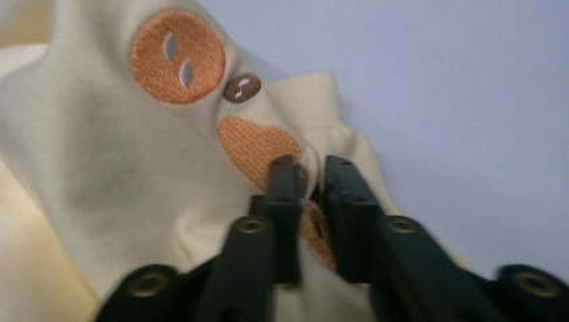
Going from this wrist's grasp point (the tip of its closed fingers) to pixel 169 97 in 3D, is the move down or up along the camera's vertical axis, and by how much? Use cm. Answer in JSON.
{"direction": "up", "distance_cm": 3.3}

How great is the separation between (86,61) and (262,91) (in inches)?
2.87

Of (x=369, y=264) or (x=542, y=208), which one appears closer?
(x=369, y=264)

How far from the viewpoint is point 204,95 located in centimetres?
12.4

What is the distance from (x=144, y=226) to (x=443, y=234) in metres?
0.117

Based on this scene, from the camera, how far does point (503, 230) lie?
11.8cm

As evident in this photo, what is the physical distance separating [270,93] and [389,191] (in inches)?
2.75

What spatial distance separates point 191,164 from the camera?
0.386 ft

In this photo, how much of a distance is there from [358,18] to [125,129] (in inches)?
5.86

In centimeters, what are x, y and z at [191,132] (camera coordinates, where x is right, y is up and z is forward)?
(-3.9, 1.2, 12.2)

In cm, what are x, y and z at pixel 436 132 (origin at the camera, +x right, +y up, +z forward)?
(7.4, 1.4, 14.1)

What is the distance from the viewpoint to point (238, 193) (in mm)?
112

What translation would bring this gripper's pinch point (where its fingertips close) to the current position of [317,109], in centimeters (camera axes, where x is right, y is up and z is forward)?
(0.6, 3.0, 1.8)

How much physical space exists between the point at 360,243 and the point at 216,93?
0.283 feet

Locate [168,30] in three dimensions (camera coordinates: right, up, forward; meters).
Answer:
(-0.046, 0.052, 0.115)

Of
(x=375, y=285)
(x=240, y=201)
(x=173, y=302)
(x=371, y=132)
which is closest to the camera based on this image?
(x=173, y=302)

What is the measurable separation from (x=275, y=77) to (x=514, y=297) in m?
0.136

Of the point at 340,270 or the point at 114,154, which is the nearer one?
the point at 340,270

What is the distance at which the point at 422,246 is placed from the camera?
62mm

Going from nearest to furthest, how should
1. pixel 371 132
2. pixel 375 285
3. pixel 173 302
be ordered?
pixel 173 302
pixel 375 285
pixel 371 132

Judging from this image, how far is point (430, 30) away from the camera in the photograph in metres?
0.175

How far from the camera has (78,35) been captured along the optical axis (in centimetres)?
12.0

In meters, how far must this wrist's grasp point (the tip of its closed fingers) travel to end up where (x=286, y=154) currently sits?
0.012

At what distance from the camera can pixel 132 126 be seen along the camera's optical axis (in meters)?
0.118

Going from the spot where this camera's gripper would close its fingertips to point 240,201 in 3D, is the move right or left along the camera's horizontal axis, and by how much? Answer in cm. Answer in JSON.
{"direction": "left", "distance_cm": 2.5}

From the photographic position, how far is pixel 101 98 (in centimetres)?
11.7
